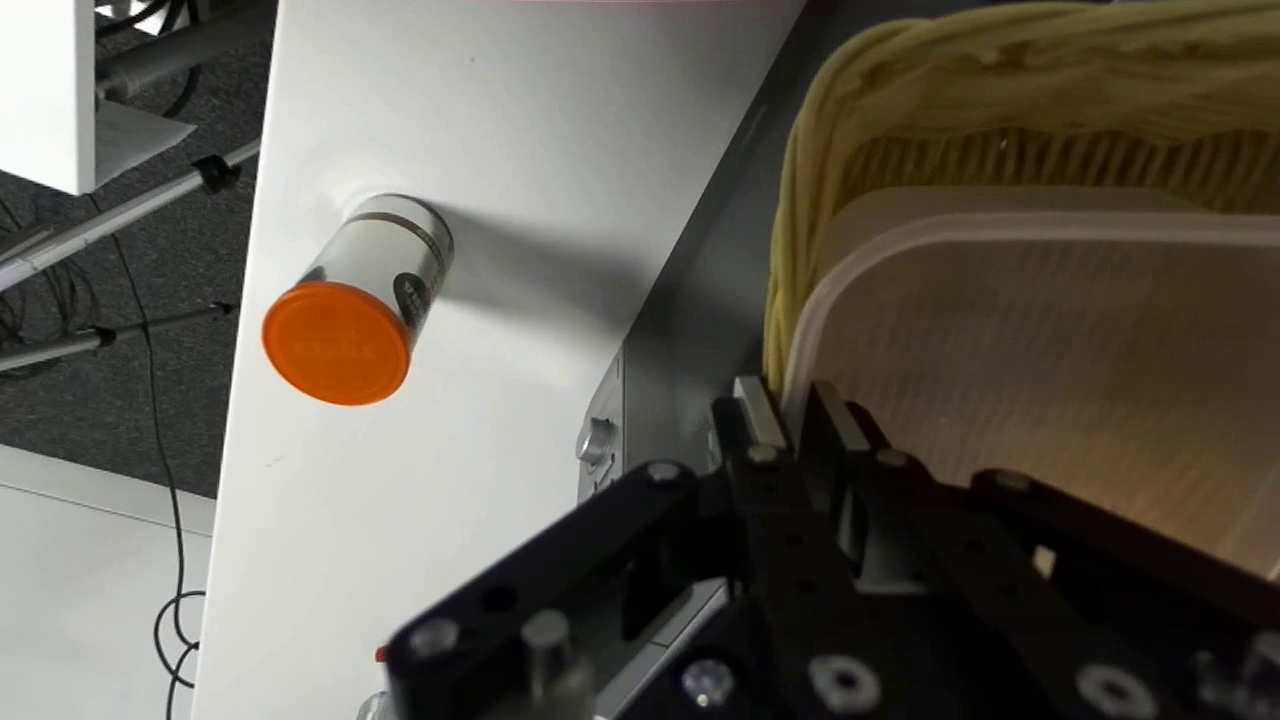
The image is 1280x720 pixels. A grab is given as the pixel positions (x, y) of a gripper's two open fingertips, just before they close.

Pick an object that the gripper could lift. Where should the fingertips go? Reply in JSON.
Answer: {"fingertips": [[279, 277], [425, 360]]}

